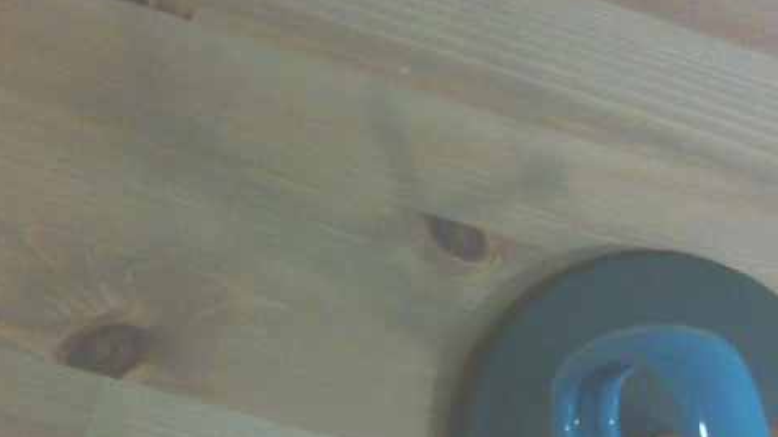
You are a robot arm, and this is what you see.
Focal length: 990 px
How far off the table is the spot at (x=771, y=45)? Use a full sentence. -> Relative to the table, the height of the spot at (x=771, y=45) is 0.0 cm.
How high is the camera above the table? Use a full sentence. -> The camera is 36.0 cm above the table.
